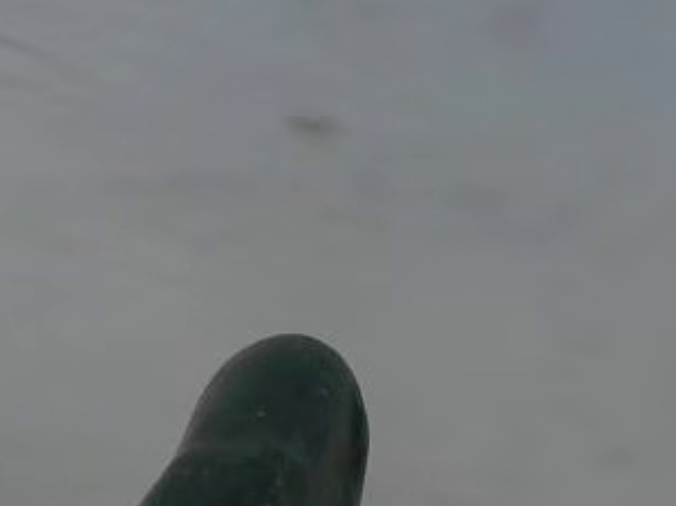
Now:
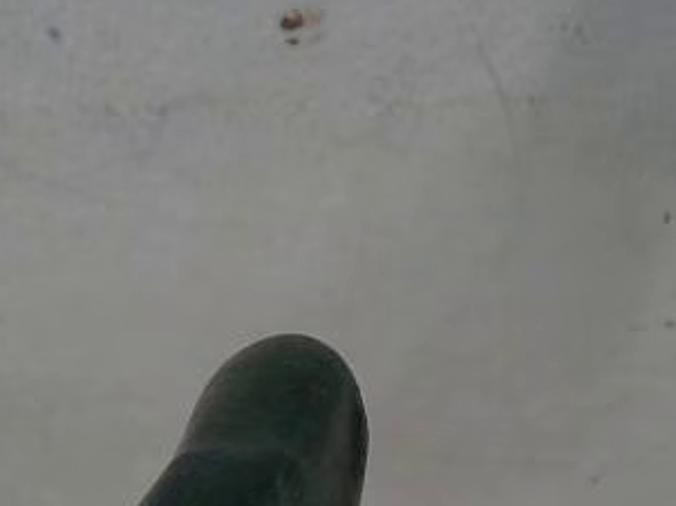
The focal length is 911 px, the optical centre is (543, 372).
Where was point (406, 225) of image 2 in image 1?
[271, 317]
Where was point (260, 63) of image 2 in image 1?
[160, 193]
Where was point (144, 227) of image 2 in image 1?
[43, 326]
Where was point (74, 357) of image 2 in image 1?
out of view
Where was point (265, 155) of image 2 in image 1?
[157, 264]
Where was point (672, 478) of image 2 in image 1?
out of view
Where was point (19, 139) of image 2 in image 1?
out of view
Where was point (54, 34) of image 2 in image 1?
out of view
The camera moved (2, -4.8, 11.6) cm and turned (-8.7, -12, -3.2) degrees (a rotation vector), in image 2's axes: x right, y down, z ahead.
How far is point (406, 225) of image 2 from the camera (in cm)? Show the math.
Same point in image 1: (271, 317)
Lens distortion: small
Without the rotation = (271, 317) rotated by (8.7, 12, 3.2) degrees = (473, 171)
Disparity in x = 473 - 406 = 67 px
Pixels from centre = 473 - 543 = -70 px
Depth = (focal length × move right - pixels from centre × move ahead) / disparity = (911 × 2 - (-70) × 11.6) / 67 = (1822 - (-812)) / 67 = 2634 / 67 = 39.3 cm
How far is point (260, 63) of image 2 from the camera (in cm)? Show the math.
Same point in image 1: (160, 193)
Lens distortion: small
Without the rotation = (160, 193) rotated by (8.7, 12, 3.2) degrees = (372, 44)
Disparity in x = 372 - 260 = 112 px
Pixels from centre = 372 - 543 = -171 px
Depth = (focal length × move right - pixels from centre × move ahead) / disparity = (911 × 2 - (-171) × 11.6) / 112 = (1822 - (-1983.6)) / 112 = 3805.6 / 112 = 34.0 cm
